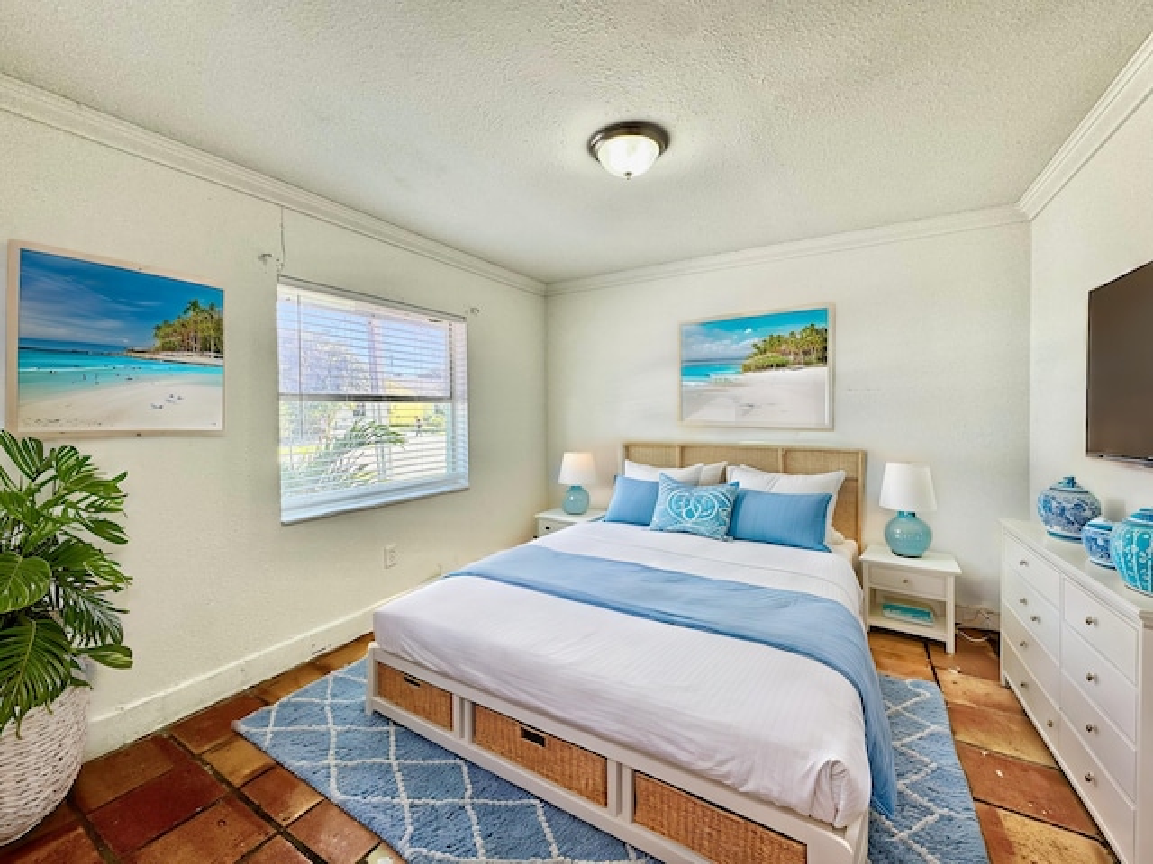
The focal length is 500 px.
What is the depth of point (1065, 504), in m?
1.970
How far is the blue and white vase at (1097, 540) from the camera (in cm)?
165.4
